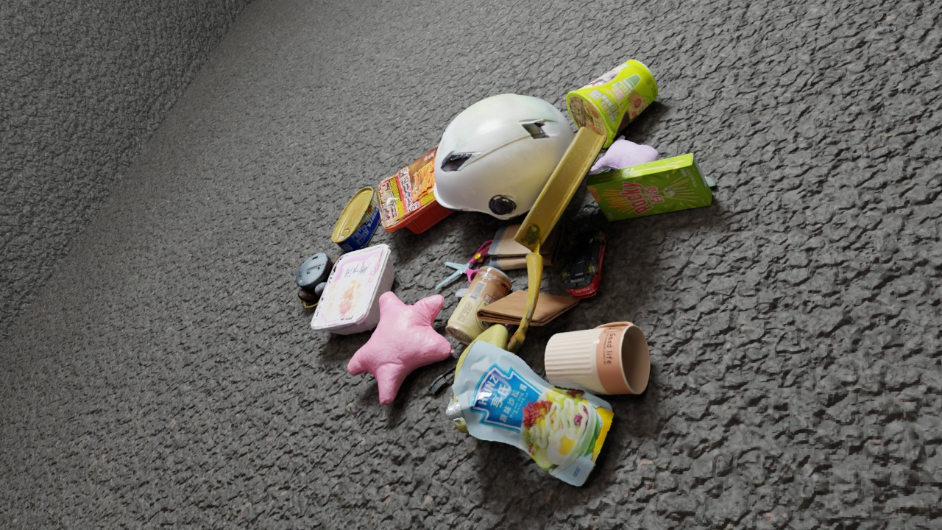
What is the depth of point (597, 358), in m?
0.807
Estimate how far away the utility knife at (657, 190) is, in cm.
101.0
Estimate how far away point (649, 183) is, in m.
0.954
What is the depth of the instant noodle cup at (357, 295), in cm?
123.2
